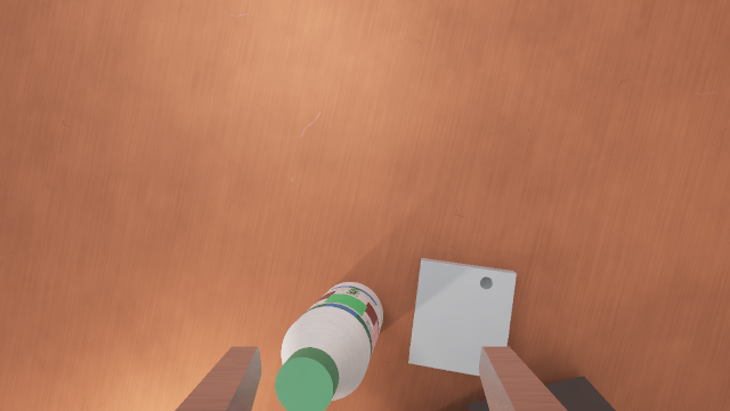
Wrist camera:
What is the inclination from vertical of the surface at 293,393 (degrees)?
90
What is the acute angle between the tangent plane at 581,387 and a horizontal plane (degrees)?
90
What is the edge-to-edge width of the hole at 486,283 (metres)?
0.01
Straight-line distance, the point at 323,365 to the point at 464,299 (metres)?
0.14
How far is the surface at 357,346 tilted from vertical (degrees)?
28
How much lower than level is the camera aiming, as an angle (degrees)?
81
